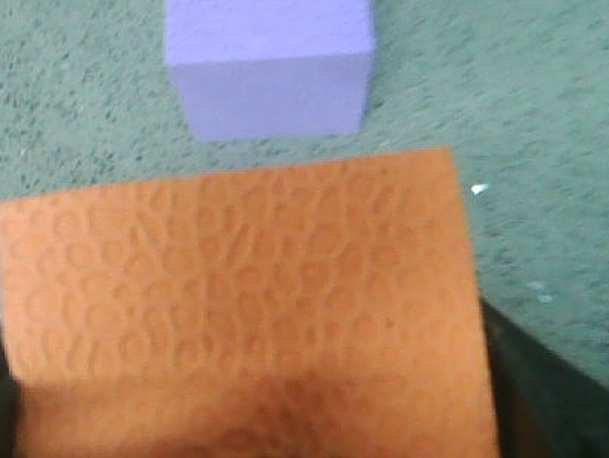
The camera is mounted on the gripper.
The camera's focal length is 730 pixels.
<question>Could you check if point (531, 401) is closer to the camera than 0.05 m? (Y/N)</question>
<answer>N</answer>
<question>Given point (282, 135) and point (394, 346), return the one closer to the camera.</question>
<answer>point (394, 346)</answer>
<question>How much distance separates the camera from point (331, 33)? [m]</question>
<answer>0.205 m</answer>
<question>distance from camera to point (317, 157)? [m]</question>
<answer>0.258 m</answer>
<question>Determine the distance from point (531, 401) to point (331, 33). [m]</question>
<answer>0.140 m</answer>
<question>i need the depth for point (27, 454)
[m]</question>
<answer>0.086 m</answer>
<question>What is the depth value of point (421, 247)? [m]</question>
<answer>0.093 m</answer>
